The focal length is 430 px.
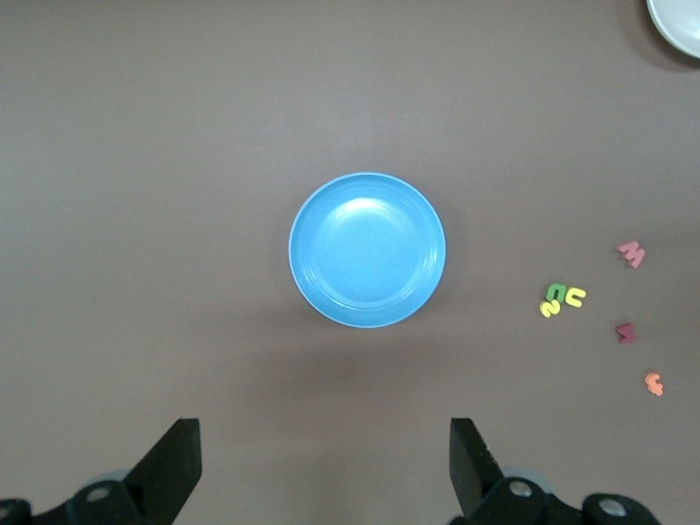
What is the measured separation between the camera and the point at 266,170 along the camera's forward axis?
547 mm

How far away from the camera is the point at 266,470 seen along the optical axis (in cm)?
60.5

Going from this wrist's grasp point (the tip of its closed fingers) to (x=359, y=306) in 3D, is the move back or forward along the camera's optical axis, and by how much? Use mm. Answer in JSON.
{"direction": "forward", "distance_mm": 394}

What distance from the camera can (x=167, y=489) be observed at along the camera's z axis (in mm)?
124

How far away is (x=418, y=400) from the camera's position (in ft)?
1.934

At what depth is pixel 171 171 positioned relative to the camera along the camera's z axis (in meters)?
0.547

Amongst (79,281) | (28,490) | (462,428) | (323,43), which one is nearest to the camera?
(462,428)

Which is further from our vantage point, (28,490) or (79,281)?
(28,490)

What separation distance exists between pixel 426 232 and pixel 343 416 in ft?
0.915

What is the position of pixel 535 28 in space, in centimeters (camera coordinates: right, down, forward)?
(22.7, -29.7, 52.3)

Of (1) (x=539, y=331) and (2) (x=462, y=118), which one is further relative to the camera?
(1) (x=539, y=331)

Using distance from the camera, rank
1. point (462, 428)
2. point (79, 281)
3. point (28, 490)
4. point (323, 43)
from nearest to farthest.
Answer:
point (462, 428)
point (323, 43)
point (79, 281)
point (28, 490)

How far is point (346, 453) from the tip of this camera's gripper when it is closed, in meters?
0.481

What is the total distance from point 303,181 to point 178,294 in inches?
8.94

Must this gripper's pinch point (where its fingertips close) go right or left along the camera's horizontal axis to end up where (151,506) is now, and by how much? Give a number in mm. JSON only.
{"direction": "left", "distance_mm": 45}

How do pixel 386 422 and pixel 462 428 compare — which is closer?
pixel 462 428

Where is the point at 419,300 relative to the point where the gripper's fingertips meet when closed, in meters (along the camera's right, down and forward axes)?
(0.095, -0.020, 0.381)

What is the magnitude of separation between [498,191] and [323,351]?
0.315 m

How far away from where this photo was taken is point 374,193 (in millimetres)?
540

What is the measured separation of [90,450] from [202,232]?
35.8 cm

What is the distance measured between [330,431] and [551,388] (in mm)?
315

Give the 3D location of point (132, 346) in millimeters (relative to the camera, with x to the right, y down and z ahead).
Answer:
(-303, 108, 579)

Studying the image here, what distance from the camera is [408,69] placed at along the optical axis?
0.530 meters

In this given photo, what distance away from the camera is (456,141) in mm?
542

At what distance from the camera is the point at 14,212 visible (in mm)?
554

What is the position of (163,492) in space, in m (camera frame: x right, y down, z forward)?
(-0.055, 0.065, 0.122)

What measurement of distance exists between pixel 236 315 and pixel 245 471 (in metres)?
0.231
